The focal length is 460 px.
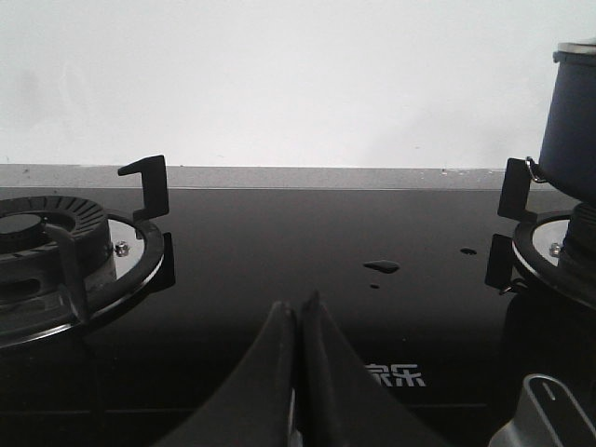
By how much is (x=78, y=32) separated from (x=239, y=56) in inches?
6.85

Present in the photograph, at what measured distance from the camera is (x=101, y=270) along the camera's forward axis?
30.5 centimetres

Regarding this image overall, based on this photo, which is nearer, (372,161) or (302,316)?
(302,316)

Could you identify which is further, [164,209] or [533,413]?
[164,209]

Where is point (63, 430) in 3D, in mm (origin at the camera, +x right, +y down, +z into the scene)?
(-99, 96, 194)

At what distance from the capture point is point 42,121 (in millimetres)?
535

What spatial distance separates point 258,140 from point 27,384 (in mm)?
382

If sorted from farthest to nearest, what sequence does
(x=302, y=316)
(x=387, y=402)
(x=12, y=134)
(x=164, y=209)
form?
(x=12, y=134)
(x=164, y=209)
(x=302, y=316)
(x=387, y=402)

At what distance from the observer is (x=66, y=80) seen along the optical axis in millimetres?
518

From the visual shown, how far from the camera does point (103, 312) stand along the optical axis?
27.2cm

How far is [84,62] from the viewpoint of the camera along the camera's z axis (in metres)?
0.51

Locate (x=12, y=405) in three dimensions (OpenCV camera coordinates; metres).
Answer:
(-0.129, 0.091, 0.207)

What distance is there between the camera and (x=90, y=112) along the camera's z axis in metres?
0.53

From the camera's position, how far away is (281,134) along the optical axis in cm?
55.4

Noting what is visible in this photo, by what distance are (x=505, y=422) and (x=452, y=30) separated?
437 mm

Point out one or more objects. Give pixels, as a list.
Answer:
- black glass cooktop [307, 242]

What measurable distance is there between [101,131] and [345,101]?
11.45 inches

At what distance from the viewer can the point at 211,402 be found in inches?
2.58
